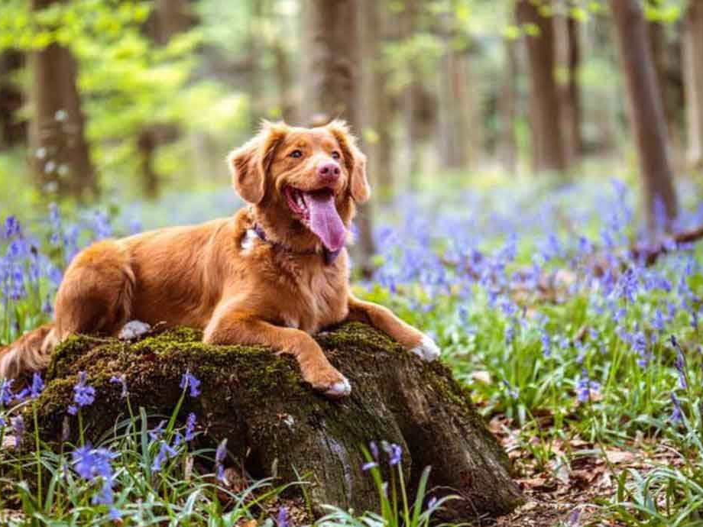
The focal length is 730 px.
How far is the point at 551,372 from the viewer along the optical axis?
476cm

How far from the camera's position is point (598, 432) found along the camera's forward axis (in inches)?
160

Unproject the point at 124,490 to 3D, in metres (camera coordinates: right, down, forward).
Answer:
(-0.82, 0.82, 2.65)

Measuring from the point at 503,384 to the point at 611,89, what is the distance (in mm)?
36678

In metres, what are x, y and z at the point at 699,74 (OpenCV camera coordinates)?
(7.66, -4.16, 16.10)

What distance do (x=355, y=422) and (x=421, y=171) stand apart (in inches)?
1233

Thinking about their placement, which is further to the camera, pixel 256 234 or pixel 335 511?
pixel 256 234

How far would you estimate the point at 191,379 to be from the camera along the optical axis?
3.07 m

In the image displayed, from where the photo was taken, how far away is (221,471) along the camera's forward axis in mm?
2757

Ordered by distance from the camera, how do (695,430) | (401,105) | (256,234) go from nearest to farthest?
(695,430) < (256,234) < (401,105)

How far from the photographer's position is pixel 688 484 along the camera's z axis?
3.01 meters

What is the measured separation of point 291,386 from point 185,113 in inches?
544

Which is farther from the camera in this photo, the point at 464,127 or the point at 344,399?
the point at 464,127

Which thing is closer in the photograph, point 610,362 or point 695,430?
point 695,430

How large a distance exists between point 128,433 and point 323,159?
5.36 feet

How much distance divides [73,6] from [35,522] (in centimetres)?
706

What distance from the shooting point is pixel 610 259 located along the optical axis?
5.73 metres

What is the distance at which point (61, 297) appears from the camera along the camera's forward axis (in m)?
4.11

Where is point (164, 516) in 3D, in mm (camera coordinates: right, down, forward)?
(-675, 915, 2649)

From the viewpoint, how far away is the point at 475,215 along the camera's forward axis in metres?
12.8

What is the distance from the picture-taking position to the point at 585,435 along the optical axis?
13.9ft

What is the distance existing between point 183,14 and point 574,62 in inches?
472

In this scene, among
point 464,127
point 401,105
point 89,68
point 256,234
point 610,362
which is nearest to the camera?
point 256,234
